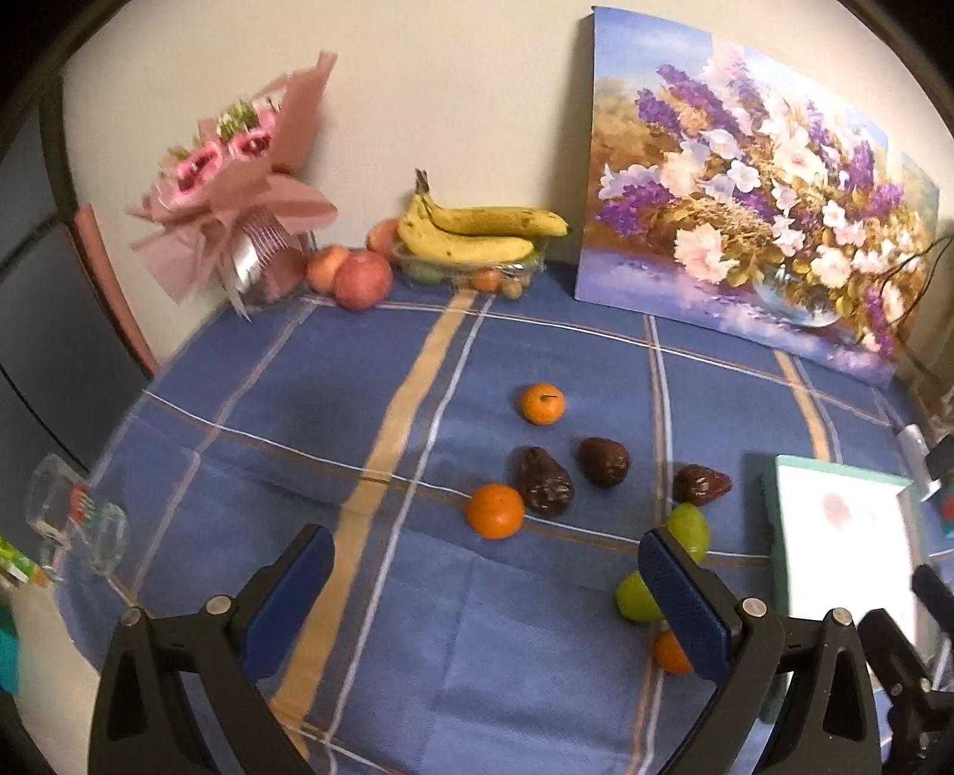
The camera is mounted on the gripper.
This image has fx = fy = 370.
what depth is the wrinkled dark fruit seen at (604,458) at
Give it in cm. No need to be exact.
25 centimeters
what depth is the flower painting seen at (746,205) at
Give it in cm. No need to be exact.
28 centimeters
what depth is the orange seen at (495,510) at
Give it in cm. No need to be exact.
23 centimeters
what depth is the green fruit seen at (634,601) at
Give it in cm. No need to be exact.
19 centimeters
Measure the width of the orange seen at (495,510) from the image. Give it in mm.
37 millimeters
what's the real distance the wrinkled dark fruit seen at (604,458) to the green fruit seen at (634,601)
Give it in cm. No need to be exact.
10 centimeters
